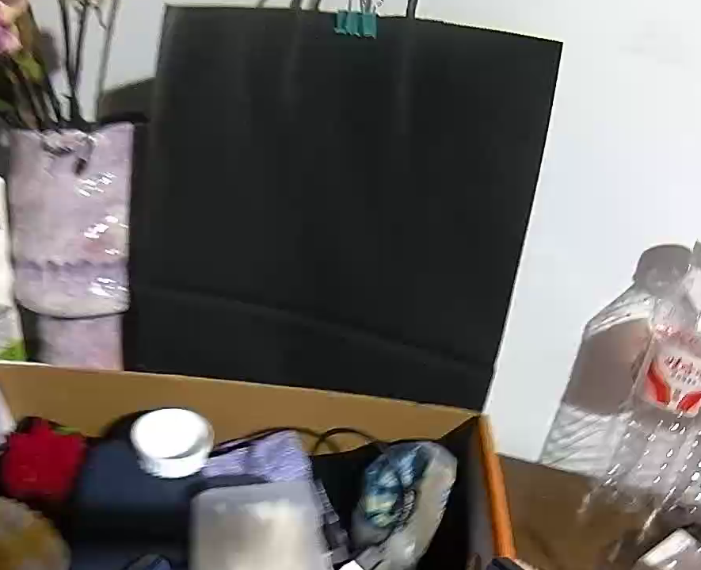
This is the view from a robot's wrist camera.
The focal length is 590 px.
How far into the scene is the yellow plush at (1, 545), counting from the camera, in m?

Maybe 0.183m.

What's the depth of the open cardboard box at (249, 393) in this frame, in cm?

The open cardboard box at (249, 393) sits about 33.1cm away.

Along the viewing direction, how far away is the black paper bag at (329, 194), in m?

I'd estimate 0.356m.

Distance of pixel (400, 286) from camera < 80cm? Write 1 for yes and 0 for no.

1

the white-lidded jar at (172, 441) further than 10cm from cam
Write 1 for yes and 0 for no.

1

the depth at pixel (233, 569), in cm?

Roughly 23.3cm from the viewpoint.

